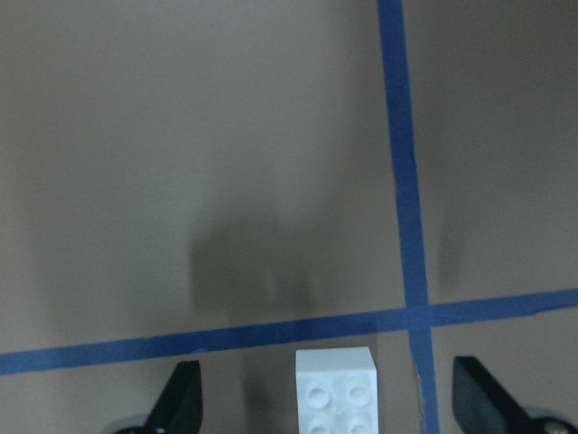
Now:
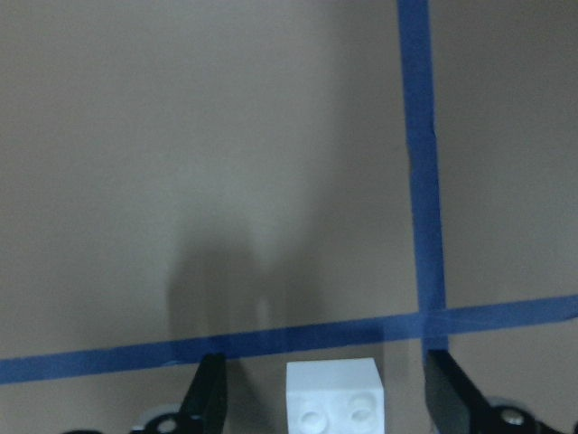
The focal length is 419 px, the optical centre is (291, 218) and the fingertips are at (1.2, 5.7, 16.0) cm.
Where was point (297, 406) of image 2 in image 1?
[305, 385]
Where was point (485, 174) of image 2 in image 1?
[457, 193]
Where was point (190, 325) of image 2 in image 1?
[213, 317]
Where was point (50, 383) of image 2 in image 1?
[96, 369]
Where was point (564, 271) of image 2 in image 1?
[526, 274]
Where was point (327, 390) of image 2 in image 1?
[330, 372]
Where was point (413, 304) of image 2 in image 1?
[401, 300]
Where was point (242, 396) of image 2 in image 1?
[259, 378]
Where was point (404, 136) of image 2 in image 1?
[390, 162]
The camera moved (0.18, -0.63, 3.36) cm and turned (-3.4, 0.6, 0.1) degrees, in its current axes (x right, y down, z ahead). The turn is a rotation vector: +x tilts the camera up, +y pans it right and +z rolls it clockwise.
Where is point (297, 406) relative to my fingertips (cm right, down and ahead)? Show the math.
Same point in image 1: (305, 385)
Lens distortion: small
Without the rotation = (305, 385) rotated by (3.4, -0.6, -0.1) degrees = (301, 357)
Shift in y = 357 - 406 = -49 px
Pixels from centre = 357 - 218 = 139 px
Depth = (focal length × move down - pixels from centre × move ahead) / shift = (419 × (-0.63) - 139 × 3.36) / (-49) = (-263.97 - 467.04) / (-49) = -731.01 / (-49) = 14.9 cm
Right of the camera = (x - centre x) × depth / focal length = (297 - 291) × 14.9 / 419 = 0.2 cm
Down from the camera = (y - centre y) × depth / focal length = (406 - 218) × 14.9 / 419 = 6.7 cm
From the fingertips = (right, down, depth) - fingertips = (0.2, 6.7, 14.9) - (1.2, 5.7, 16.0) = (-1.0, 1.0, -1.1) cm
If I closed now, would that point be between the fingertips? yes
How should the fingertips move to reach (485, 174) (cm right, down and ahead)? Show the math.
Same point in image 1: (457, 193)
Lens distortion: small
Without the rotation = (457, 193) rotated by (3.4, -0.6, -0.1) degrees = (453, 168)
Shift in x = 453 - 485 = -32 px
Pixels from centre = 453 - 291 = 162 px
Depth = (focal length × move right - pixels from centre × move ahead) / shift = (419 × 0.18 - 162 × 3.36) / (-32) = (75.42 - 544.32) / (-32) = -468.9 / (-32) = 14.7 cm
Right of the camera = (x - centre x) × depth / focal length = (485 - 291) × 14.7 / 419 = 6.8 cm
Down from the camera = (y - centre y) × depth / focal length = (174 - 218) × 14.7 / 419 = -1.5 cm
From the fingertips = (right, down, depth) - fingertips = (6.8, -1.5, 14.7) - (1.2, 5.7, 16.0) = (5.6, -7.2, -1.3) cm
If I closed now, would that point be between the fingertips? no
